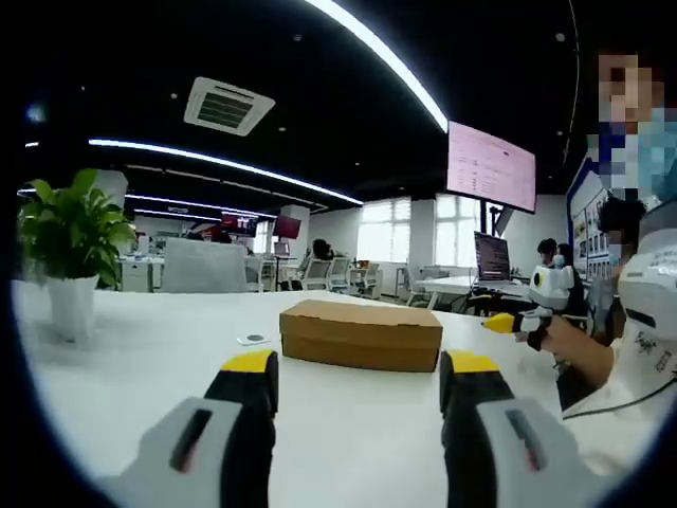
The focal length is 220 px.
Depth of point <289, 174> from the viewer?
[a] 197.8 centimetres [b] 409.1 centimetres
b
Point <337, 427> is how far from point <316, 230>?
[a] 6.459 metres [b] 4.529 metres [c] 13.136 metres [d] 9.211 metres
a
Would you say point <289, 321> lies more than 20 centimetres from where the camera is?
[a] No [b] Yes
b
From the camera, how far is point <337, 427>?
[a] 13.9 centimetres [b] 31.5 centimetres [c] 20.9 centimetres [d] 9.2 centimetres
c
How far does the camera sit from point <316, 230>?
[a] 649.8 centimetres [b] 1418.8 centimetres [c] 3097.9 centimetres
a
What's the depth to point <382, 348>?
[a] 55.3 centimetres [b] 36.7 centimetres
b
